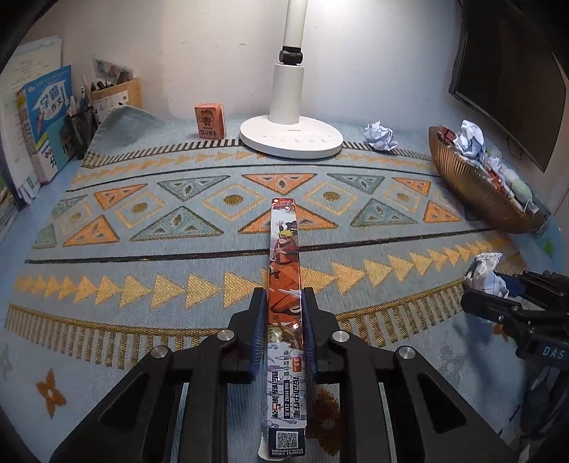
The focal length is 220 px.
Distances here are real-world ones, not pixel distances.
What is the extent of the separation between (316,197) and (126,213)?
198 millimetres

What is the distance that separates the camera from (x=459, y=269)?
0.17m

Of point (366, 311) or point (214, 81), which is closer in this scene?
point (366, 311)

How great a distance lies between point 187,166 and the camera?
244 mm

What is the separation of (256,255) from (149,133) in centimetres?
33.3

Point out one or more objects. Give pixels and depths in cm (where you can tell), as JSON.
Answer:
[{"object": "small orange box", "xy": [210, 121], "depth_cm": 27.7}, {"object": "mesh pen holder", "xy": [84, 128]}]

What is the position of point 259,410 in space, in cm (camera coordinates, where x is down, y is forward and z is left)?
(9.4, 9.1, 1.2)

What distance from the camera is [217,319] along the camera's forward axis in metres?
0.13

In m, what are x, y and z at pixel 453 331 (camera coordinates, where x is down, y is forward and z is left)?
(0.076, 0.125, -0.140)

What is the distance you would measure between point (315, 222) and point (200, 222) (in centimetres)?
10.3

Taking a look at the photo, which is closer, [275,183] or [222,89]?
[275,183]

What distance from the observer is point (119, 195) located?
0.20m

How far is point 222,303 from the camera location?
0.14 m

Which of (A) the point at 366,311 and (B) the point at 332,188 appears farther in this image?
(B) the point at 332,188

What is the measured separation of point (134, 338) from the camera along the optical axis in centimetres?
10.8

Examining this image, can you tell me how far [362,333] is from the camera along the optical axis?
12.6 cm

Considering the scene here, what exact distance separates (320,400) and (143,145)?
399mm

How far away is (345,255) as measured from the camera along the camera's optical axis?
6.70 inches
